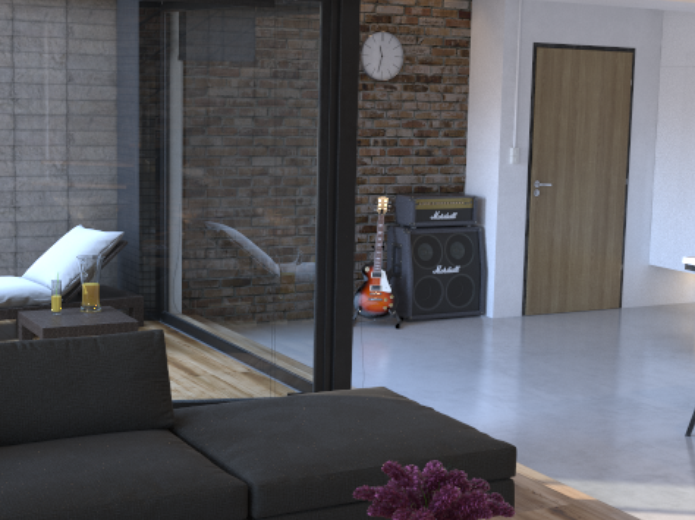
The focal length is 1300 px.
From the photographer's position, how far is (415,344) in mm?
8968

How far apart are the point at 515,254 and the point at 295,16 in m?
4.29

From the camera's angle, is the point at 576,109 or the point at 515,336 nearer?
the point at 515,336

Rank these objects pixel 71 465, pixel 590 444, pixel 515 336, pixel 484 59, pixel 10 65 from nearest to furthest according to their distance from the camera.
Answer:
pixel 71 465, pixel 10 65, pixel 590 444, pixel 515 336, pixel 484 59

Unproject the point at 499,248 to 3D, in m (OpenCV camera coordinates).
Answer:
(1.17, -0.09, 9.98)

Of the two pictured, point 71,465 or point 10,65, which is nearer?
point 71,465

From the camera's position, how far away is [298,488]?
4.16m

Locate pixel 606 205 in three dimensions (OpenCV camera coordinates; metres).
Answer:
(2.09, -0.44, 10.39)

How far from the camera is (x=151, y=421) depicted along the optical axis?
464 cm

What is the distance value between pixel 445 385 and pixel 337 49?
2.42 m

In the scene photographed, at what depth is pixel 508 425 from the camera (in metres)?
6.89

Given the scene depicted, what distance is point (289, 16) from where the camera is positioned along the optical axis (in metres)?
6.21

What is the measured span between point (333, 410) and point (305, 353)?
1.62 metres

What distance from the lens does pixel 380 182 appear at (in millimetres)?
9948

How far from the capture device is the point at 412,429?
4611 millimetres

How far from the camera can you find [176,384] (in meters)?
6.36

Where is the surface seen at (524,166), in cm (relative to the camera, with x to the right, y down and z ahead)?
(137, -73, 998)

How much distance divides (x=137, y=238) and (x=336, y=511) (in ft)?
7.82

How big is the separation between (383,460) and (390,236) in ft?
18.7

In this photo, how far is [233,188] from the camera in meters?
6.28

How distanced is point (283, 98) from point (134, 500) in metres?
2.77

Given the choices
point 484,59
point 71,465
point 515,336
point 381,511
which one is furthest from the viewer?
point 484,59

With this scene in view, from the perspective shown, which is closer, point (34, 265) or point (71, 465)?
point (71, 465)
